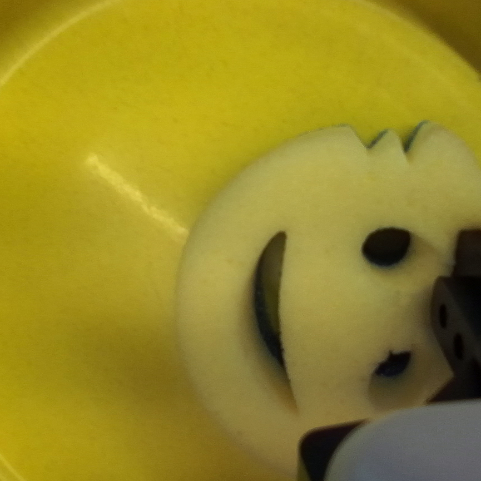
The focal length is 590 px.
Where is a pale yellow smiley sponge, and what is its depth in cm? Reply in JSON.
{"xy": [332, 218], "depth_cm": 16.1}
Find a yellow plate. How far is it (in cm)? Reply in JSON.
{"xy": [67, 257], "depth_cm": 20.7}
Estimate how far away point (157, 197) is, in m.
0.20
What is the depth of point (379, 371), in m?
0.17
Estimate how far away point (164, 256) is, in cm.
20.3
